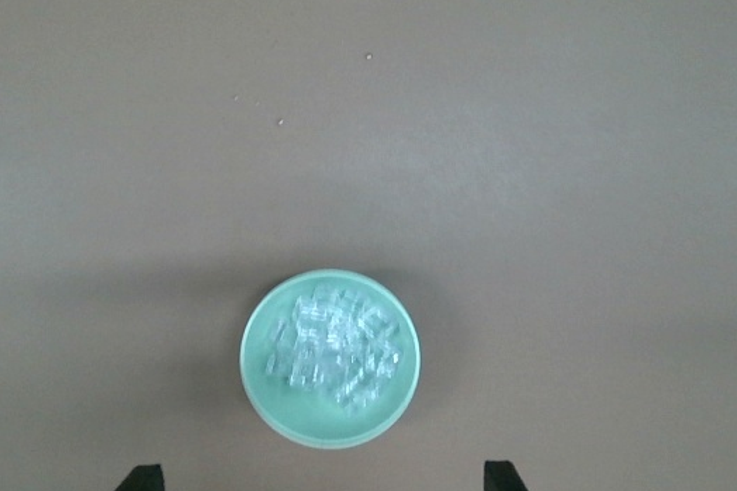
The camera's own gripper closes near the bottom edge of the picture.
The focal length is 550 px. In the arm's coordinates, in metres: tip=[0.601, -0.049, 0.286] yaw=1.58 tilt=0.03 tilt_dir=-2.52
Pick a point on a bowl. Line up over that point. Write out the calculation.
Bowl: at (308, 419)
Going straight down, the gripper lands at: (350, 320)
Gap right in the image ≈ -0.034 m
Gap up in the image ≈ -0.080 m
Image right, in the arm's axes = (cos(yaw), sin(yaw)) = (cos(1.58), sin(1.58)) = (-0.009, 1.000)
Image up, in the arm's axes = (-sin(yaw), cos(yaw)) = (-1.000, -0.009)
Move = gap right × image right + gap up × image up = -0.034 × (-0.009, 1.000) + (-0.080) × (-1.000, -0.009) = (0.080, -0.033) m
Goal = tip + move = (0.601, -0.049) + (0.080, -0.033) = (0.681, -0.082) m
Length of the move = √(0.080² + (-0.033)²) = 0.087 m
Lined up to begin with (within 0.02 m)? 0.087 ≥ 0.02, so no
